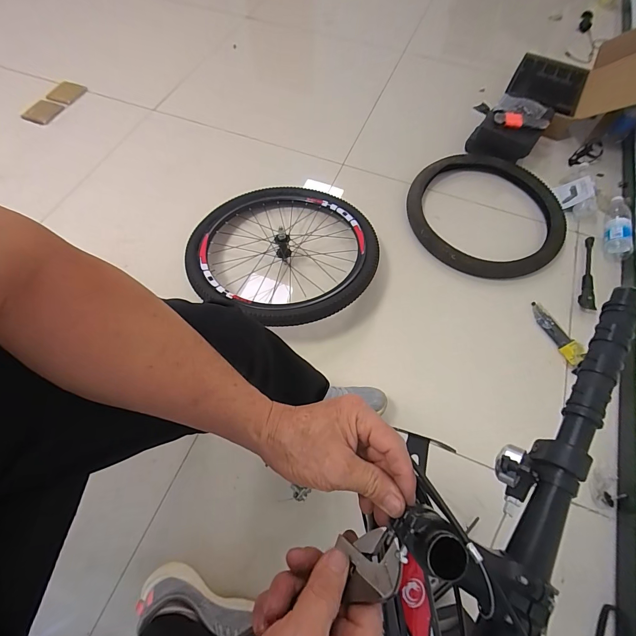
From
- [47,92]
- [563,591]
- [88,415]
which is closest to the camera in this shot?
[88,415]

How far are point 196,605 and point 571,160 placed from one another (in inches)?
65.10

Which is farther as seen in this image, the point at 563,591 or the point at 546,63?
the point at 546,63

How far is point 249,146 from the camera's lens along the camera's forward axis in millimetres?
1305

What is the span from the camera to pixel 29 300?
0.22 metres

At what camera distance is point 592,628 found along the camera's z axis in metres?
0.63

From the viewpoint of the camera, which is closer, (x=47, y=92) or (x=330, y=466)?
(x=330, y=466)

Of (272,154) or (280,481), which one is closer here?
(280,481)

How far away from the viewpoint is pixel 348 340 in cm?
90.8

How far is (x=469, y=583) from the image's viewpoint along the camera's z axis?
0.23 metres

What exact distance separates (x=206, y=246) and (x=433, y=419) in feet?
2.59

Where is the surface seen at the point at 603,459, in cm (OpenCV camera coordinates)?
(63.8, 31.5, 74.1)

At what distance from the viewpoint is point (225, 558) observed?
716mm

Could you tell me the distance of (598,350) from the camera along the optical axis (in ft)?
0.91

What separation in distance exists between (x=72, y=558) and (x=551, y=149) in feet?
5.99

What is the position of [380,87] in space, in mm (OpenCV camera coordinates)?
(316, -1156, 1669)

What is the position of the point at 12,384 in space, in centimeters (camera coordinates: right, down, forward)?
(-28.1, 6.1, 30.6)

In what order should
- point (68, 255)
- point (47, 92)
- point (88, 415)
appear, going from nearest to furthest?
point (68, 255) → point (88, 415) → point (47, 92)

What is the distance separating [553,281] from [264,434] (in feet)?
3.32

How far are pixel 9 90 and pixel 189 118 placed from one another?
2.180ft

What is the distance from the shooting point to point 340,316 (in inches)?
35.92

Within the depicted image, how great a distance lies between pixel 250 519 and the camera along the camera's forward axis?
733 millimetres

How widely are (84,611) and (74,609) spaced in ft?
0.06
